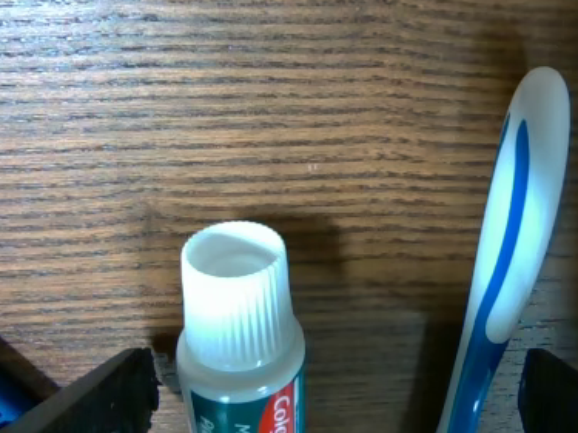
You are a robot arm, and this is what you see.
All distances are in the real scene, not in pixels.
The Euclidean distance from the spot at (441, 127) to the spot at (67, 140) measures six centimetres.
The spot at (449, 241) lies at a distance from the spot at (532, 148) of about three centimetres.
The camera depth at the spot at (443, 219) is nine centimetres.
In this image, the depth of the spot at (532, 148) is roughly seven centimetres.
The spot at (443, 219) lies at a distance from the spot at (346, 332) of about three centimetres.
